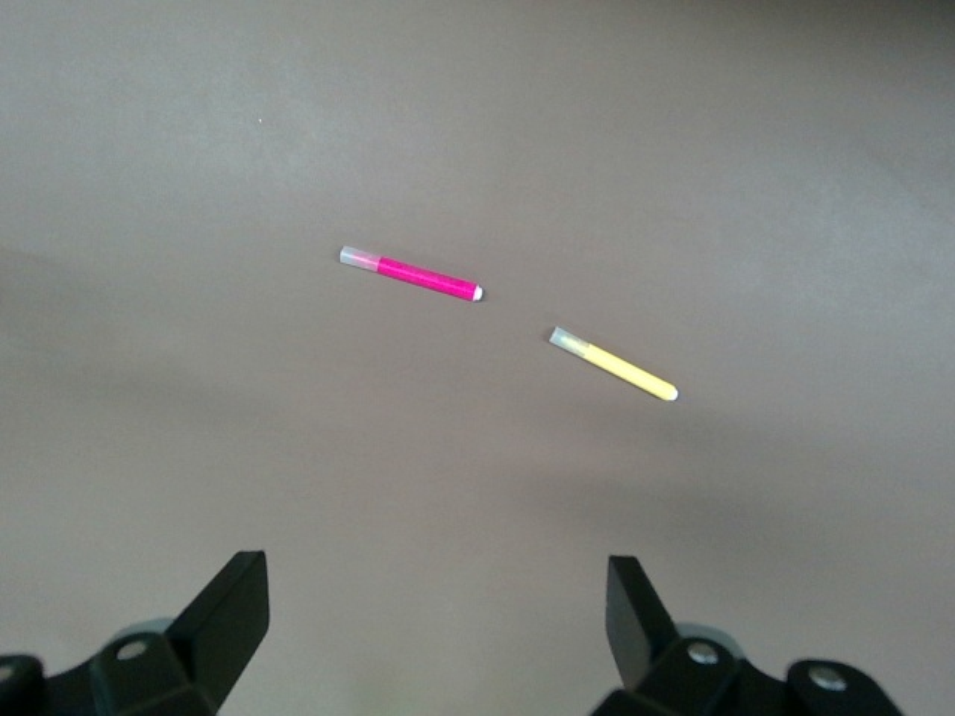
Operator: How far from the camera would you say the magenta pen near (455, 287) is? Reply in plain English.
Robot: Its depth is about 53.2 cm.
Operator: Relative to the claw's center line in the wrist camera, how far up or down is the magenta pen? Reply in plain English.
Robot: Roughly 8.4 cm up.
